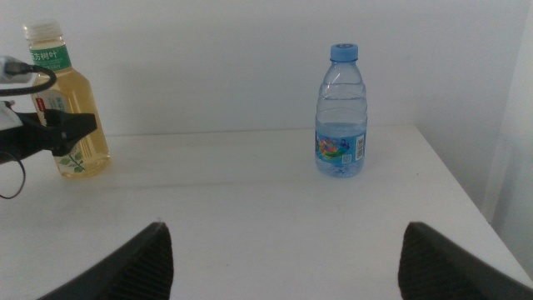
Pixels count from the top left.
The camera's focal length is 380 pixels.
Edge to edge, the bottle at pixel (341, 103) spans 6.1 centimetres.
The real-world length of the bottle at pixel (341, 103) comes to approximately 16.9 centimetres.
From where the picture was taken, the bottle at pixel (341, 103) is about 46.1 centimetres away.
